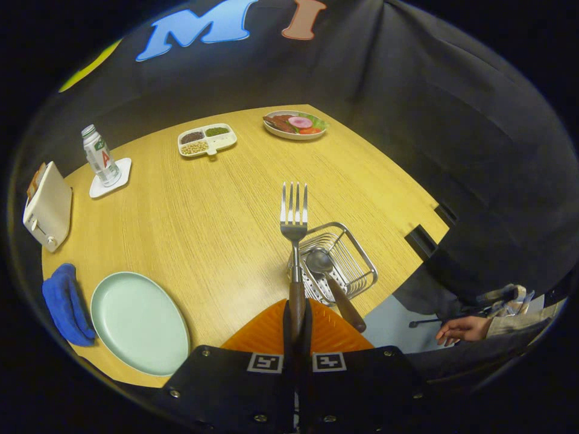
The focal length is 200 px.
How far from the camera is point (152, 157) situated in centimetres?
45.9

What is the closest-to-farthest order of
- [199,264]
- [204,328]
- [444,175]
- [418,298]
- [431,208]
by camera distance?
1. [204,328]
2. [199,264]
3. [431,208]
4. [444,175]
5. [418,298]

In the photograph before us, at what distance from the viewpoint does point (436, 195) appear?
0.719 metres

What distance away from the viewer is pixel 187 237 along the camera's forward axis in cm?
31.5

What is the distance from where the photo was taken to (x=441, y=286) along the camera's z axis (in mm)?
1165

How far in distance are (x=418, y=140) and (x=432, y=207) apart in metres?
0.419

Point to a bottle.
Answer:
(100, 155)

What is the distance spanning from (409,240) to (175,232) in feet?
1.505

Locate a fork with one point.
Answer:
(294,220)

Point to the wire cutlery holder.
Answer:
(359, 262)

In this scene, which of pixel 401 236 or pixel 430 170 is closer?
pixel 401 236

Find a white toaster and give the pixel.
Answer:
(47,206)

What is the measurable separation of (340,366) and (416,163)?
923 millimetres

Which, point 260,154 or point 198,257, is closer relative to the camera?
point 198,257

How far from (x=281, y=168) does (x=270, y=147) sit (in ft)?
0.371

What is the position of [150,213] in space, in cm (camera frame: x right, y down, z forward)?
(-28.6, -1.1, 33.5)

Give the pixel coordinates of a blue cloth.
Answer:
[66,304]

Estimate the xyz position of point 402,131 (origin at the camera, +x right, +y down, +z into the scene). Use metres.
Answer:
(0.478, -0.434, 0.676)

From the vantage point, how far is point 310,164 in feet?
1.619

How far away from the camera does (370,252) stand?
0.334 m

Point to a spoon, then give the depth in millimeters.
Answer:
(326, 271), 282 millimeters

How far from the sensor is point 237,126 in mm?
613

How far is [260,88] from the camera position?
673 millimetres
